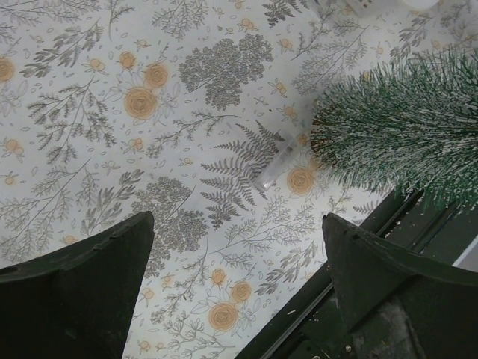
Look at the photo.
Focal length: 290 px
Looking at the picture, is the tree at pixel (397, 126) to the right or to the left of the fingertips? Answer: right
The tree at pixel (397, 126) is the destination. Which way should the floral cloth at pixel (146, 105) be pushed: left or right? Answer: right
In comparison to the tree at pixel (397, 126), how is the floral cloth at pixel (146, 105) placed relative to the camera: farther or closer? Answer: farther
